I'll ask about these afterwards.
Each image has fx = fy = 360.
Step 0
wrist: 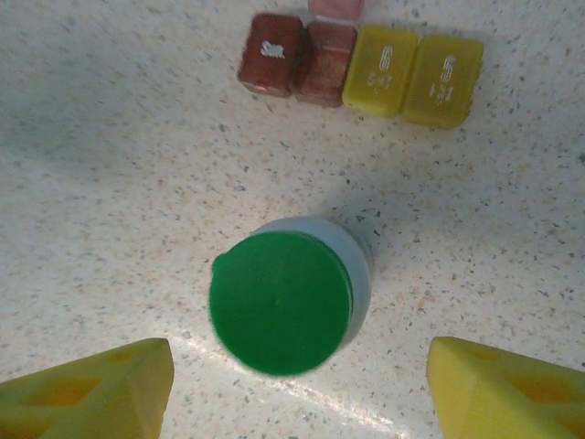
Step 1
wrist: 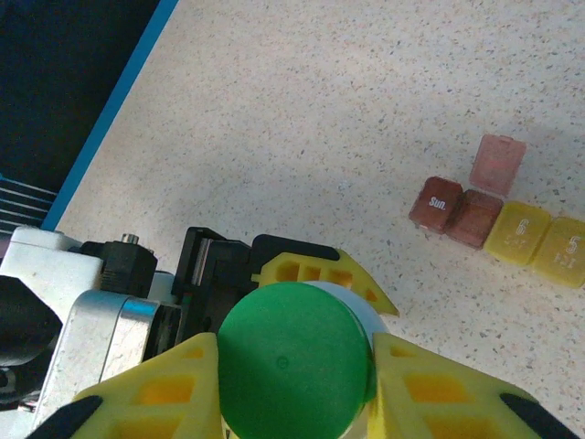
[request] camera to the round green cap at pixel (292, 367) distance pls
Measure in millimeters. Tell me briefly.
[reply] Roughly 73 mm.
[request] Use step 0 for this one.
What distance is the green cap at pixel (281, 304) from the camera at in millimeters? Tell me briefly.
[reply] Somewhere near 95 mm.
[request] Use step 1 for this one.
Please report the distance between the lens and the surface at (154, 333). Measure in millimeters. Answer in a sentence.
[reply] It's roughly 104 mm from the lens.
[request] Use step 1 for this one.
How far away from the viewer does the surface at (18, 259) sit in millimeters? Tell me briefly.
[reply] 109 mm.
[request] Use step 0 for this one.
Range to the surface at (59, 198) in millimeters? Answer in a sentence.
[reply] It's about 240 mm away.
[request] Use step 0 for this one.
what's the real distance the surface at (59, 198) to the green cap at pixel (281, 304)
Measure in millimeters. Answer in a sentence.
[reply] I get 216 mm.
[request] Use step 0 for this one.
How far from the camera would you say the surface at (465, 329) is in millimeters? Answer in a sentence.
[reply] I'd estimate 183 mm.
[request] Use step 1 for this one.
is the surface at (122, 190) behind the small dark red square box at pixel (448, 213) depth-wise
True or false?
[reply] True.
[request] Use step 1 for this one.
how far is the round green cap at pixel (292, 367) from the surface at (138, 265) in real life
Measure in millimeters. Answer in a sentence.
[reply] They're about 66 mm apart.
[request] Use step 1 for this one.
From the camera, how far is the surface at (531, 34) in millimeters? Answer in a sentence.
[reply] It's about 288 mm away.
